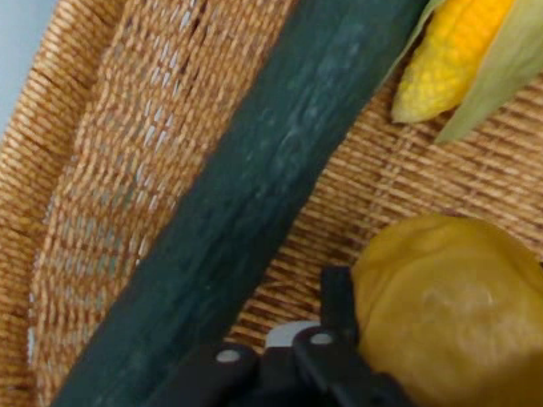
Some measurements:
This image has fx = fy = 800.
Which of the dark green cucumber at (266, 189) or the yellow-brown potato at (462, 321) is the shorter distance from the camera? The yellow-brown potato
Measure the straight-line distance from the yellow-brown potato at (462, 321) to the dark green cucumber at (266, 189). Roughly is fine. 103 millimeters
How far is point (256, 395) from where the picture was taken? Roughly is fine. 137 millimeters
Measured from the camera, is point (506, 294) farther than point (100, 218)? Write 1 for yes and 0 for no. 0
